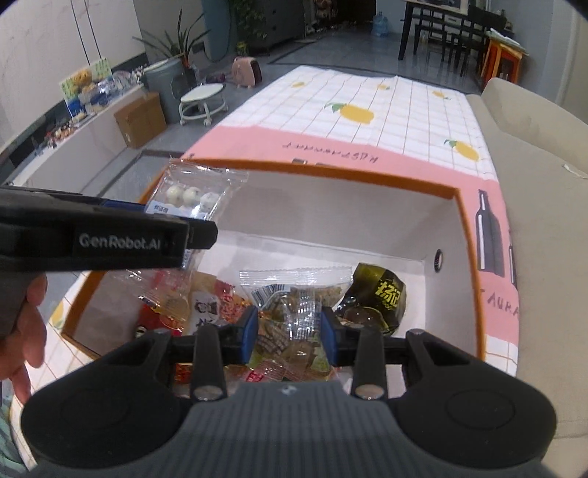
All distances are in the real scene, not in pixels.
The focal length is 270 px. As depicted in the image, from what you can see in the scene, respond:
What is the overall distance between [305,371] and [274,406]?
0.082 meters

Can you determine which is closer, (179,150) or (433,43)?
(179,150)

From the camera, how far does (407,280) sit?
0.279m

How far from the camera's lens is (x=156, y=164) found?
3.912 feet

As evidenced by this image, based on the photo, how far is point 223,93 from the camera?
1.708 metres

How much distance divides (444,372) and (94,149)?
169.4 centimetres

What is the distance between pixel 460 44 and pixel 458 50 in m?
0.093

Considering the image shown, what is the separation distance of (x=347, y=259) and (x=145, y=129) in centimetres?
152.0

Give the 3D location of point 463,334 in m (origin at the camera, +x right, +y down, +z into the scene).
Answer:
(0.120, 0.059, 0.156)

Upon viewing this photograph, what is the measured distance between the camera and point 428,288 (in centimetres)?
26.1

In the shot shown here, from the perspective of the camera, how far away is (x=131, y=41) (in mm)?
1245

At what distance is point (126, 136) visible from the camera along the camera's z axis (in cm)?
130.1

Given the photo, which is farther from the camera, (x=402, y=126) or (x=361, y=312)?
(x=402, y=126)

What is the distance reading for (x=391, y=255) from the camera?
295mm

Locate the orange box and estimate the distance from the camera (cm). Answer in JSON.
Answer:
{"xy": [467, 235], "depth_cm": 17.9}

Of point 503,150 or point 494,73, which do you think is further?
point 494,73

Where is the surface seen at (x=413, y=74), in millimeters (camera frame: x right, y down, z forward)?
(1100, -1555, 1927)

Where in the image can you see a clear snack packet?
(294, 294)

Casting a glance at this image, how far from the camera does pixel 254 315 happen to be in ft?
0.386
